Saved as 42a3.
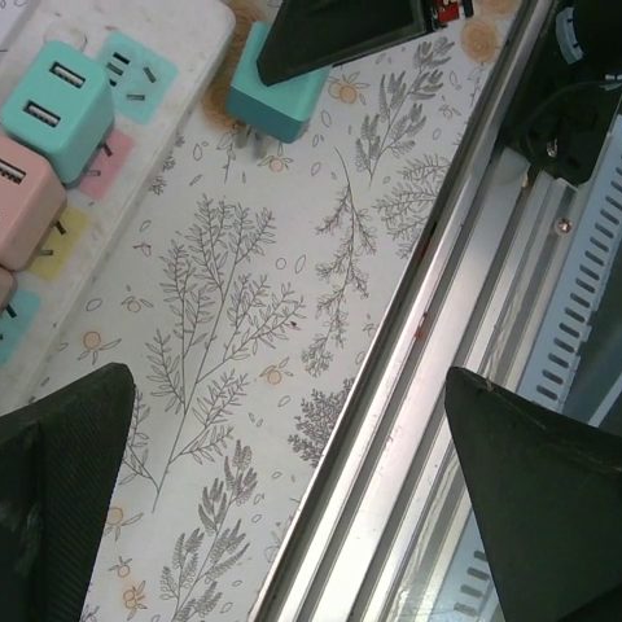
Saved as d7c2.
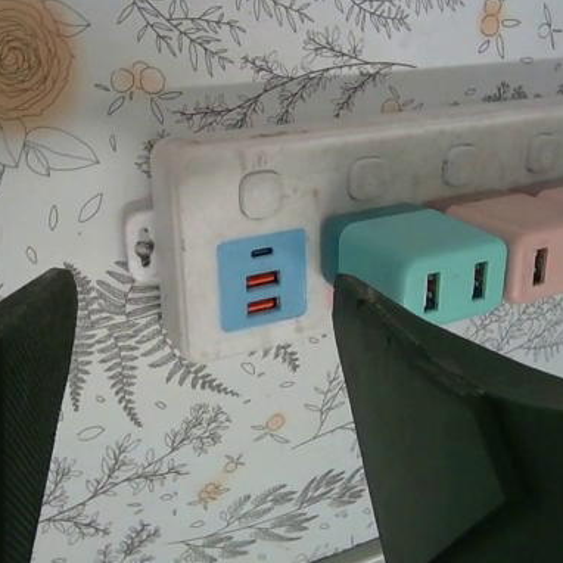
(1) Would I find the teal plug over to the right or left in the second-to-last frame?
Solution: left
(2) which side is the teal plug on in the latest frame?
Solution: right
